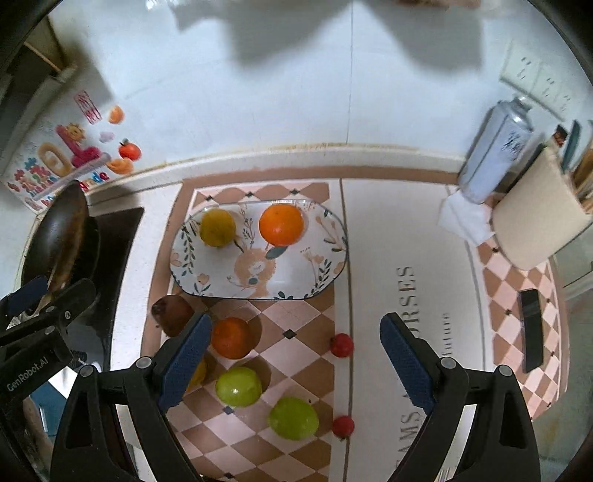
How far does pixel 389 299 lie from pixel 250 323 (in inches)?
7.94

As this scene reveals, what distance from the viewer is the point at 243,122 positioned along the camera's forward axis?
1.127 ft

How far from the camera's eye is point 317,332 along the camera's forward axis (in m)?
0.297

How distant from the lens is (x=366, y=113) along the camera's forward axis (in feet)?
1.042

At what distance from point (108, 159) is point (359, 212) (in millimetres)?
566

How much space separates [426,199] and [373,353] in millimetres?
288

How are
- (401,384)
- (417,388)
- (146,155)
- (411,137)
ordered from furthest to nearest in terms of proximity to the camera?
(146,155) → (411,137) → (401,384) → (417,388)

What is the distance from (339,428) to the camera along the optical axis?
220 millimetres

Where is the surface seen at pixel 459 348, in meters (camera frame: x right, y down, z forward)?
(0.250, 0.146, 0.257)

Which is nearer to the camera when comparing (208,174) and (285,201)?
(285,201)

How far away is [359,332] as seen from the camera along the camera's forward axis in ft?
0.955

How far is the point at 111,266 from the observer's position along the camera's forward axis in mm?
373

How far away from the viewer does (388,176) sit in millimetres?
399

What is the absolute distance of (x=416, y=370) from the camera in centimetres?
6.9

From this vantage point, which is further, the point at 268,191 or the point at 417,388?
the point at 268,191

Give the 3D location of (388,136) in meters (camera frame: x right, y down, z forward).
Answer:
(0.174, -0.210, 0.356)

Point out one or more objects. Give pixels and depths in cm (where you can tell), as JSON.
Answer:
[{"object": "brown fruit", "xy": [171, 314], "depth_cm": 26.6}, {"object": "yellow lemon", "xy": [218, 227], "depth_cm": 32.1}, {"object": "floral oval plate", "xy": [296, 285], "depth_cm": 31.5}, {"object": "spray can", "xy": [497, 148]}, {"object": "black phone-like slab", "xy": [532, 329]}, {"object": "beige box", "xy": [537, 219]}]

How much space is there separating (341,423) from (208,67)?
1.705ft
